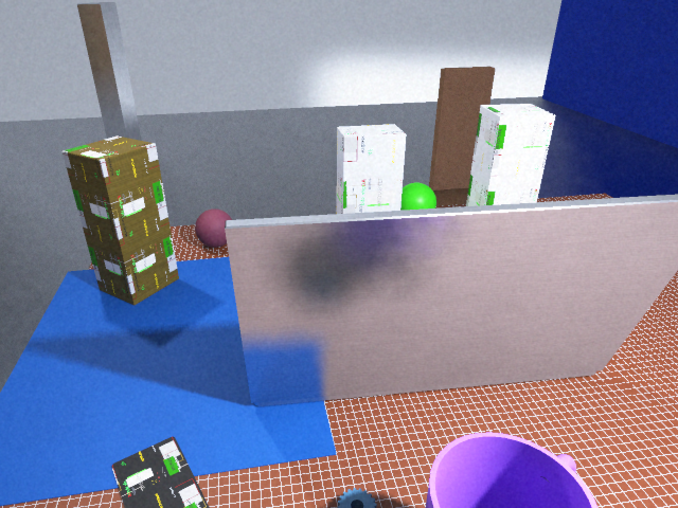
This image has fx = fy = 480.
- the ball seen at (212, 228) distance to camera: 707 mm
- nearer of point (616, 268) and the box seen at (123, 216): point (616, 268)
- more distant: point (346, 128) or the laptop seen at (451, 292): point (346, 128)
